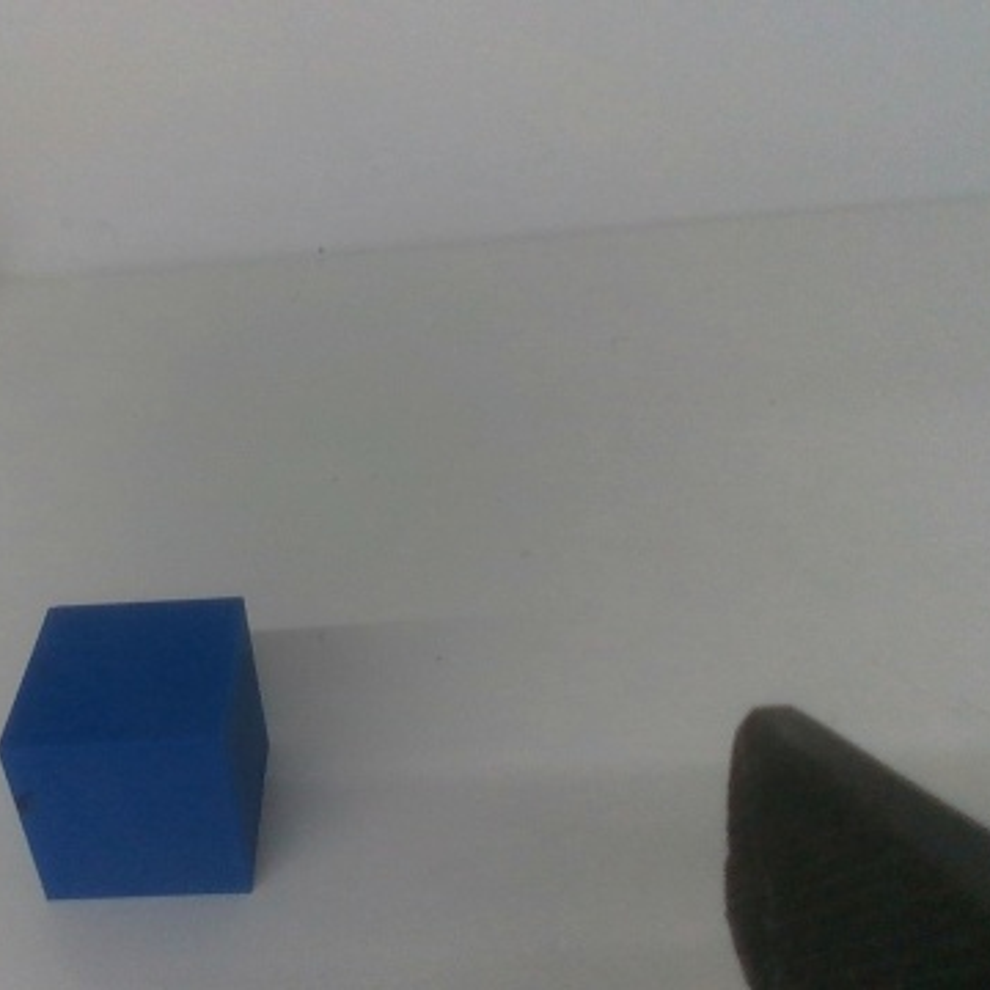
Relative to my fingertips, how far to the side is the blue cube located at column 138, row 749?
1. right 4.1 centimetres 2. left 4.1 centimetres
2
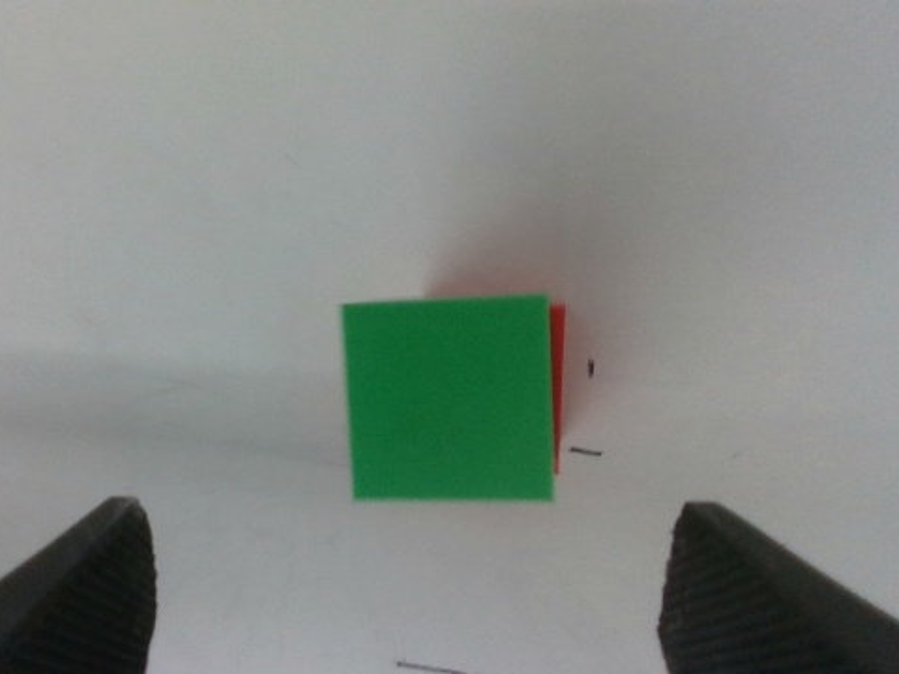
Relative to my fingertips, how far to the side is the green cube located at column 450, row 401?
Right 1.6 centimetres
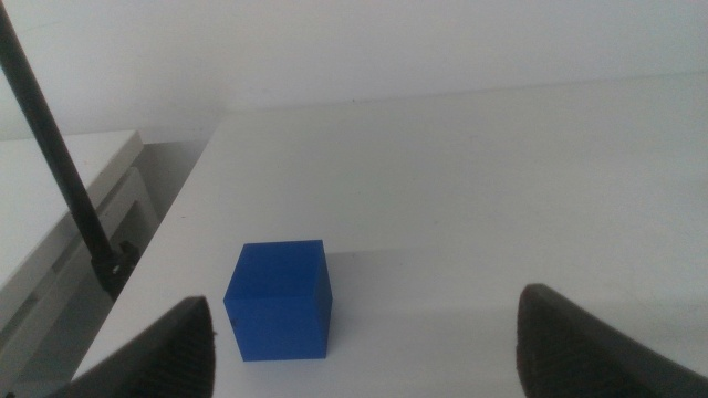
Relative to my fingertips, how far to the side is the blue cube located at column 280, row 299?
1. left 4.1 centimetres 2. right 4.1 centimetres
1
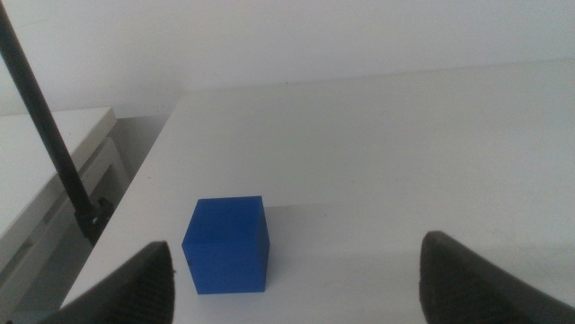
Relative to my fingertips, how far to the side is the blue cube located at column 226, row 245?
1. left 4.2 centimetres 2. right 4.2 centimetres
1
